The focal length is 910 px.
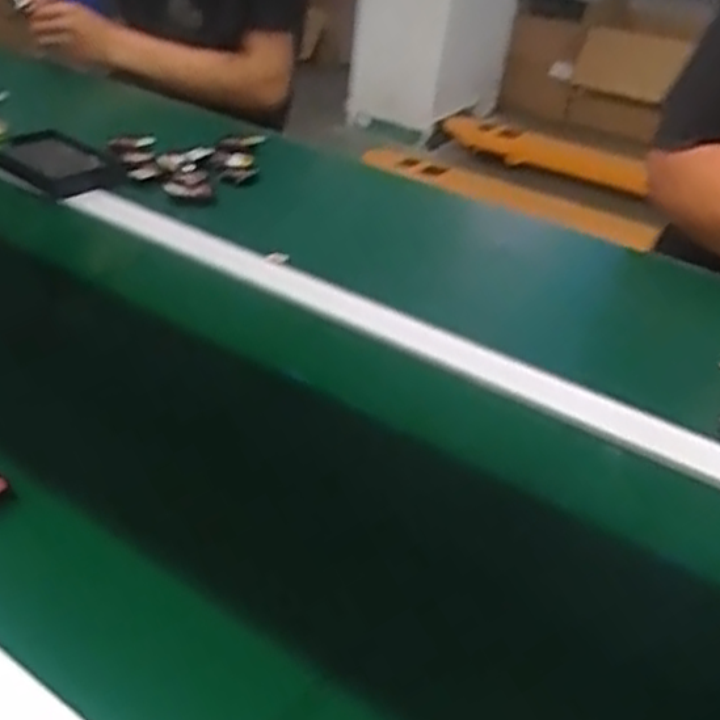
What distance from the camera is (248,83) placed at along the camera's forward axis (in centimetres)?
132.3

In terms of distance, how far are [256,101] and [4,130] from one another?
0.424m

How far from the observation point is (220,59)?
1.327 meters

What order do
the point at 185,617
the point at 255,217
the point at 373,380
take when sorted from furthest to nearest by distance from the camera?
the point at 255,217
the point at 373,380
the point at 185,617

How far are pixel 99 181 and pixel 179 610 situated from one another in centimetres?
58.2

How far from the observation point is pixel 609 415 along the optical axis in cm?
71.2

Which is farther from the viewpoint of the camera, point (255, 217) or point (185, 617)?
point (255, 217)

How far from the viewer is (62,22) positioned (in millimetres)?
1300

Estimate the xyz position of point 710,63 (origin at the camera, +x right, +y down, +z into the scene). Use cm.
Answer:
(32.0, -27.2, 91.0)

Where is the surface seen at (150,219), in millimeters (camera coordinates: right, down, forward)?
(-217, -144, 930)

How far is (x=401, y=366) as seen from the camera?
72.7cm

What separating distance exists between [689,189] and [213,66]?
707 mm

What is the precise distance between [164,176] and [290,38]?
414 mm

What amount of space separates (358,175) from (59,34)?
60.3 centimetres

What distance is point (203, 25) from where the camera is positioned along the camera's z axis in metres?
1.310

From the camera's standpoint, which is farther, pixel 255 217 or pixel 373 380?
pixel 255 217

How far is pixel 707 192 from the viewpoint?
3.018 feet

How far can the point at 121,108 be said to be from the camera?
1.331 meters

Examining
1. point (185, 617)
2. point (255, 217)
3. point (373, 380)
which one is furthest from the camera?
point (255, 217)

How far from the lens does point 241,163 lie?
1025mm

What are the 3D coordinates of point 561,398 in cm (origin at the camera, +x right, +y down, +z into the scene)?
(15.4, 3.1, 72.3)

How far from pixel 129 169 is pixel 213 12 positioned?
0.432m
